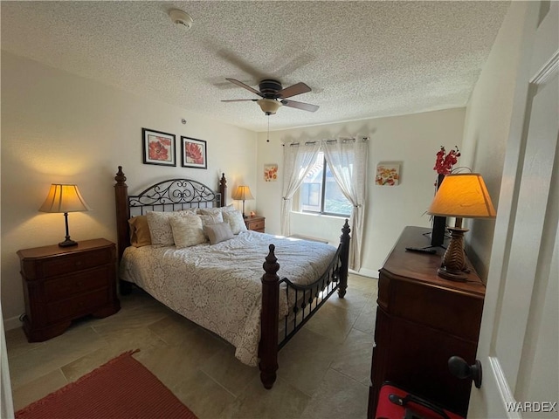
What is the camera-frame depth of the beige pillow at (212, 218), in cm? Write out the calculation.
Opposite edges: (201, 219), (222, 218)
True size parallel to the image plane ~ 29.6 cm
Size in pixels = sqrt((222 - 201)**2 + (219 - 218)**2) = 21 px
Focal length ~ 230 px
Depth = focal length * true size / size in pixels = 230 * 29.6 / 21 = 324.2 cm
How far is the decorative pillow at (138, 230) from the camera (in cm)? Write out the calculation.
Opposite edges: (136, 216), (141, 246)
True size parallel to the image plane ~ 37.5 cm
Size in pixels = sqrt((141 - 136)**2 + (246 - 216)**2) = 30 px
Depth = focal length * true size / size in pixels = 230 * 37.5 / 30 = 287.5 cm
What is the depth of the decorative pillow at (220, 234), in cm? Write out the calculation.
Opposite edges: (204, 235), (230, 226)
True size parallel to the image plane ~ 34.8 cm
Size in pixels = sqrt((230 - 204)**2 + (235 - 226)**2) = 28 px
Depth = focal length * true size / size in pixels = 230 * 34.8 / 28 = 285.9 cm
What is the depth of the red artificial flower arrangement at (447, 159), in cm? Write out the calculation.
Opposite edges: (444, 146), (444, 175)
True size parallel to the image plane ~ 22.2 cm
Size in pixels = 175 - 146 = 29 px
Depth = focal length * true size / size in pixels = 230 * 22.2 / 29 = 176.1 cm
